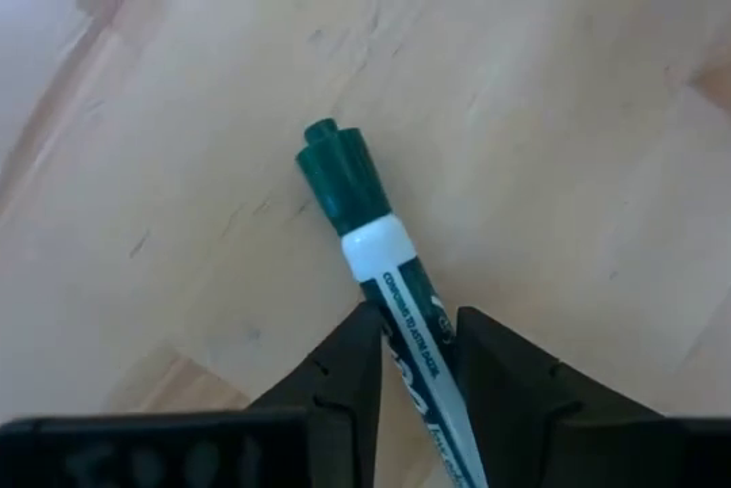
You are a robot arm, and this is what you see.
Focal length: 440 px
tool-frame planar end effector move to the green marker (millimetres) = left 22; up 38
tool tip to the green marker along axis (millimetres) = 11
